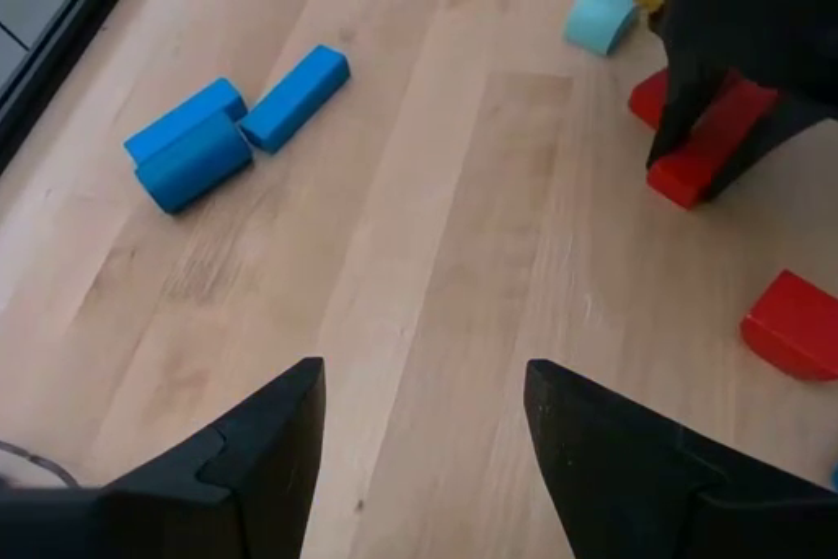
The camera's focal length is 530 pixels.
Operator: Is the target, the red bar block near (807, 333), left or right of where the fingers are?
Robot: right
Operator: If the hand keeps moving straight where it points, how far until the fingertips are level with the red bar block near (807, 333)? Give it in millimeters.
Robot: 95
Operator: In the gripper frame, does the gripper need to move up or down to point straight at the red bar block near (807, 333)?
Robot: down
